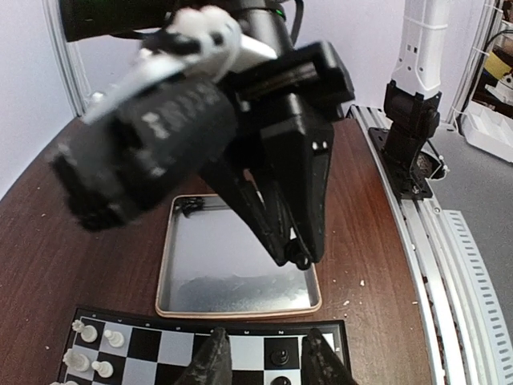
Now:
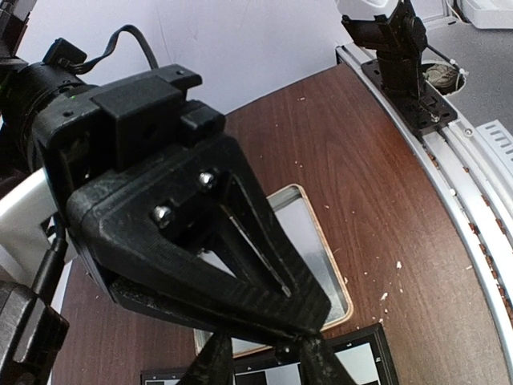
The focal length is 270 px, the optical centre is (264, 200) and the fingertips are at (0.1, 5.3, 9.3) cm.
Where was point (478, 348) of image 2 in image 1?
[412, 362]
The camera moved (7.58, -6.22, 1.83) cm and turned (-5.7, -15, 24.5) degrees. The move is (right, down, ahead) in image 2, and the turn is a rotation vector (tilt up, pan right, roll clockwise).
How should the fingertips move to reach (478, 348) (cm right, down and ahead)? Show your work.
Same point in image 1: (412, 362)
Lens distortion: significant, but it mostly cancels in the depth
Without the rotation = (412, 362) rotated by (5.7, 15, -24.5) degrees = (575, 257)
Shift in x = 575 - 478 = 97 px
Pixels from centre = 575 - 264 = 311 px
Depth = (focal length * move right - pixels from centre * move ahead) / shift = (270 * 7.58 - 311 * 1.83) / 97 = (2046.6 - 569.13) / 97 = 1477.47 / 97 = 15.2 cm
Right of the camera: about 17.8 cm
Down from the camera: about 12.3 cm
From the fingertips = (right, down, depth) - fingertips = (17.8, 12.3, 15.2) - (0.1, 5.3, 9.3) = (17.7, 7.0, 5.9) cm
Between the fingers? no
